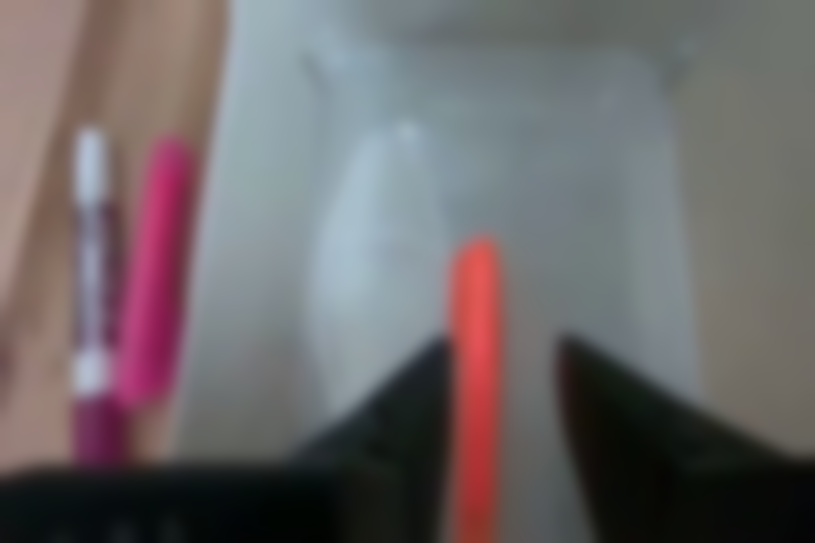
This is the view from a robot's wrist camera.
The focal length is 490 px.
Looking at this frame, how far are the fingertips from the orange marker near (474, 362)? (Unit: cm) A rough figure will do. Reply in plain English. My estimate: 2 cm.
